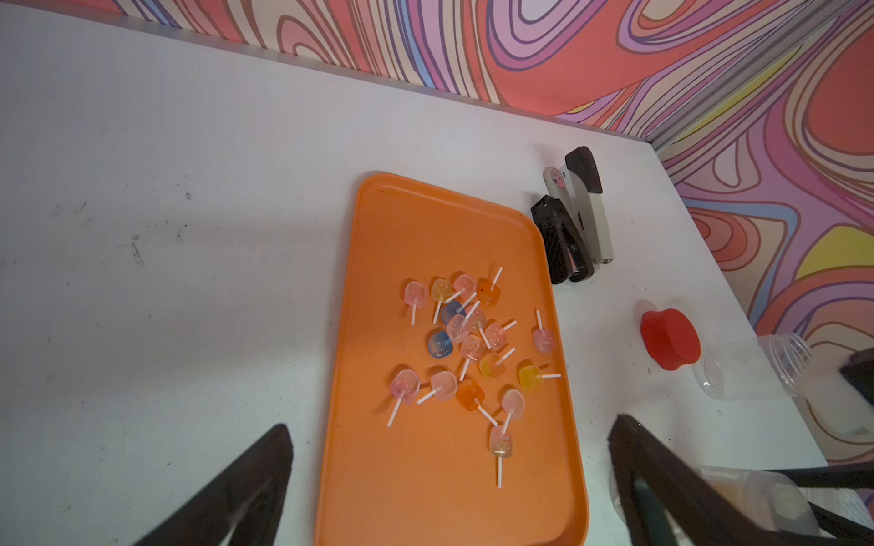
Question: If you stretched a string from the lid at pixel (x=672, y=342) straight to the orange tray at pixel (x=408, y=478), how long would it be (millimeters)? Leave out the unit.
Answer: 351

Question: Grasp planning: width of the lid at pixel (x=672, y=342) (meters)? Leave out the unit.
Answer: 0.070

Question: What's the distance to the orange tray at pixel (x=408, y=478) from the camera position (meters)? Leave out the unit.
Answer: 0.226

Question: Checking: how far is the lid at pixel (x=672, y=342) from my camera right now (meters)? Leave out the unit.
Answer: 0.377

